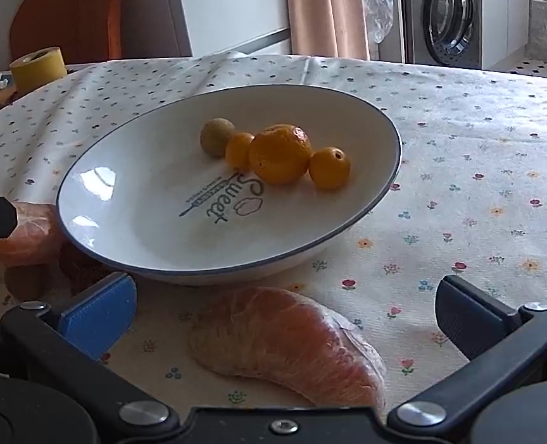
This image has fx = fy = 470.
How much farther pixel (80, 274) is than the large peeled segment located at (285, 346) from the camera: 0.052 m.
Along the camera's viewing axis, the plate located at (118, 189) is 0.304 m out.
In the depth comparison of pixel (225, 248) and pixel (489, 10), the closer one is pixel (225, 248).
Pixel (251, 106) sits 0.351 m from the camera.
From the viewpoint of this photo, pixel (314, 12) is 1.209 m away.
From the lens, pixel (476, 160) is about 0.300 m away.
